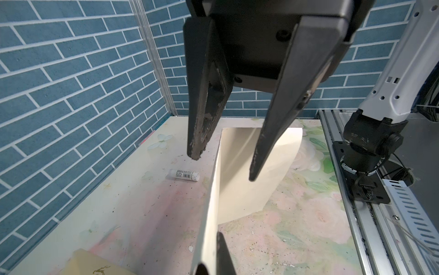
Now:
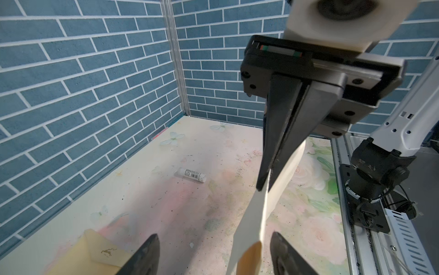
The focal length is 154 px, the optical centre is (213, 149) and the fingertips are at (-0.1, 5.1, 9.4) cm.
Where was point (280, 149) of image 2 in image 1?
[266, 120]
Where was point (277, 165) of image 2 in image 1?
[262, 142]
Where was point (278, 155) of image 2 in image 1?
[263, 129]
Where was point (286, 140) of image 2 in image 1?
[271, 107]
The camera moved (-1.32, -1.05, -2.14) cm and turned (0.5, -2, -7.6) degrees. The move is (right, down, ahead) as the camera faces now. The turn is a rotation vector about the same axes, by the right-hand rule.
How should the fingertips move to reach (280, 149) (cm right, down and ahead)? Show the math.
Match in image 1: (266, 120)
Lens distortion: small, but non-square pixels can throw off triangulation
Estimated depth ≈ 11.2 cm
Right of the camera = (x - centre x) * depth / focal length = (280 - 213) * 11.2 / 154 = 4.9 cm
Down from the camera = (y - centre y) * depth / focal length = (149 - 149) * 11.2 / 154 = 0.0 cm
Offset = (right, down, depth) - fingertips = (4.9, 0.0, 11.2) - (-0.1, 5.1, 9.4) = (5.0, -5.1, 1.8) cm
Would closing now pinch that exact spot? no
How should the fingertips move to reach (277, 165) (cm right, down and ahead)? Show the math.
Match in image 1: (262, 142)
Lens distortion: small, but non-square pixels can throw off triangulation
Estimated depth ≈ 11.3 cm
Right of the camera ≈ 4.7 cm
Down from the camera ≈ 1.0 cm
Offset = (right, down, depth) - fingertips = (4.7, 1.0, 11.3) - (-0.1, 5.1, 9.4) = (4.8, -4.1, 1.9) cm
Would closing now pinch that exact spot? no
